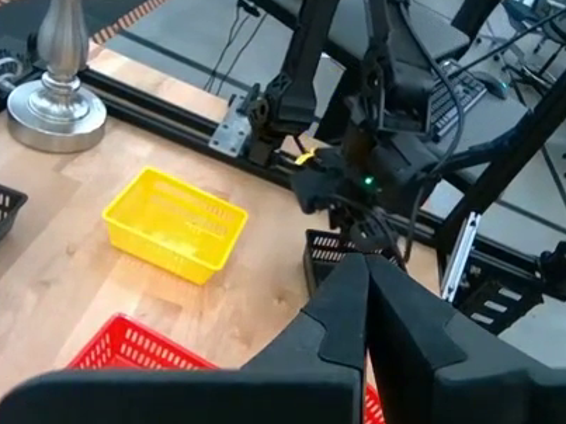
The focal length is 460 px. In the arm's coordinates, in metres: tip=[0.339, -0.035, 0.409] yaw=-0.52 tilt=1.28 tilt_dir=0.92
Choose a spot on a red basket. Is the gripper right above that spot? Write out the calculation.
Red basket: pixel (127, 346)
Where the gripper would land: below the picture
Offset right in the picture ≈ -0.062 m
Offset up in the picture ≈ 0.193 m
Picture right, in the arm's axes = (cos(yaw), sin(yaw)) = (cos(-0.52), sin(-0.52)) = (0.868, -0.497)
Picture up, in the arm's axes = (-sin(yaw), cos(yaw)) = (0.497, 0.868)
Move = offset right × picture right + offset up × picture up = -0.062 × (0.868, -0.497) + 0.193 × (0.497, 0.868) = (0.042, 0.198) m
Target = tip + move = (0.339, -0.035) + (0.042, 0.198) = (0.381, 0.163) m
Length of the move = √(0.042² + 0.198²) = 0.202 m
Lined up (within 0.02 m)? 0.202 ≥ 0.02, so no
